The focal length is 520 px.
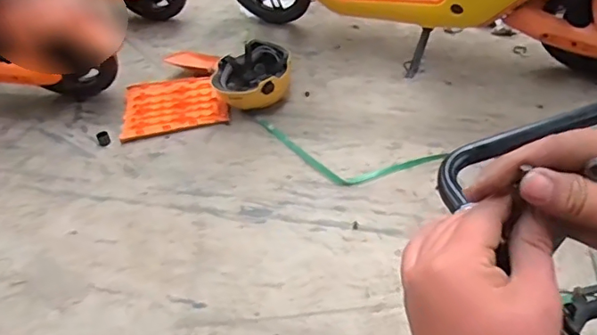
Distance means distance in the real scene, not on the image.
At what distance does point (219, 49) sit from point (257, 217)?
2.975ft

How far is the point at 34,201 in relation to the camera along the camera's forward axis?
140.5 cm

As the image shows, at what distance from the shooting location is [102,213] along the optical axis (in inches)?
52.93

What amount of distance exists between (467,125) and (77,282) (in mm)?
1086

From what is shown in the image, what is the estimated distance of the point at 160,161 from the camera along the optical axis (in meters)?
1.461

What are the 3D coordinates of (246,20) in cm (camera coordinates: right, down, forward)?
(-20.5, -57.8, 204.7)

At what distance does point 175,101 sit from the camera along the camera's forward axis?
5.437 feet

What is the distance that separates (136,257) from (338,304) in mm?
483

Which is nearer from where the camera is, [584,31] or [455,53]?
[584,31]

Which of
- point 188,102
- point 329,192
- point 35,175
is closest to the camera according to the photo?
point 329,192

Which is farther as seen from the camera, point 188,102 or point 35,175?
point 188,102

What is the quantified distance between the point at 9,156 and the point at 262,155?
75.5 cm

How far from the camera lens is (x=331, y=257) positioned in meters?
1.183

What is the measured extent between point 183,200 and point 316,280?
1.379 feet

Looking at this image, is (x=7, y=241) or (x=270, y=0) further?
(x=270, y=0)

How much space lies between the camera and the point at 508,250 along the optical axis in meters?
0.303

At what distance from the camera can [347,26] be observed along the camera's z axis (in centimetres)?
198.5

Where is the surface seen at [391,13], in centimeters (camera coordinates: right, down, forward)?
(29.7, -49.0, 165.7)

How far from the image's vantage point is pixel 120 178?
4.713 ft

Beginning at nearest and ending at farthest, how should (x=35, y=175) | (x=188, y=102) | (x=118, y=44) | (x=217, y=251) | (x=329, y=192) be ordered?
(x=217, y=251) < (x=329, y=192) < (x=35, y=175) < (x=188, y=102) < (x=118, y=44)

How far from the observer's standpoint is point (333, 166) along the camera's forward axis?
4.496ft

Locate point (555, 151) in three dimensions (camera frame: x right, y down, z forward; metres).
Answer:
(0.145, -0.009, 0.292)

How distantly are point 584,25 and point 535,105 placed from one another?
247mm
